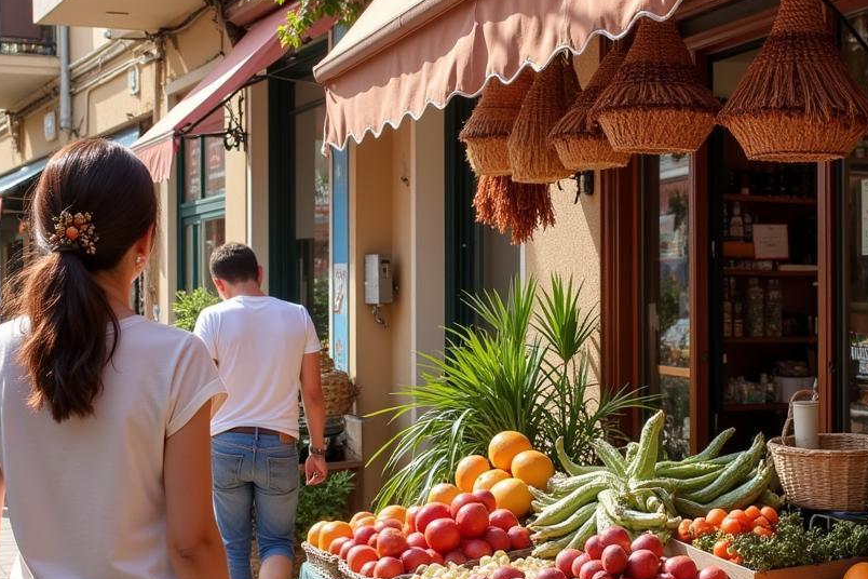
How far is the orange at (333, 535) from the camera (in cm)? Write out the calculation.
Edges: (316, 545), (350, 526)
Physical size ≈ 15.4 cm
Size in the image = √((350 − 316)² + (545 − 526)²) = 39 px
Focal length ≈ 1340 px
Distance from the camera = focal length × physical size ÷ size in the image = 1340 × 15.4 ÷ 39 = 529.1 cm
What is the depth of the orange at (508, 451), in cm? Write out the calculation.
Edges: (522, 433), (492, 467)
Physical size ≈ 18.1 cm
Size in the image = √((522 − 492)² + (467 − 433)²) = 45 px
Distance from the camera = focal length × physical size ÷ size in the image = 1340 × 18.1 ÷ 45 = 539.0 cm
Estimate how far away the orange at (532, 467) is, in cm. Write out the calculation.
Edges: (514, 457), (551, 479)
Physical size ≈ 16.8 cm
Size in the image = √((551 − 514)² + (479 − 457)²) = 43 px
Distance from the camera = focal length × physical size ÷ size in the image = 1340 × 16.8 ÷ 43 = 523.5 cm
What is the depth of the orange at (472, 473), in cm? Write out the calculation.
Edges: (486, 457), (458, 490)
Physical size ≈ 17.7 cm
Size in the image = √((486 − 458)² + (490 − 457)²) = 43 px
Distance from the camera = focal length × physical size ÷ size in the image = 1340 × 17.7 ÷ 43 = 551.6 cm
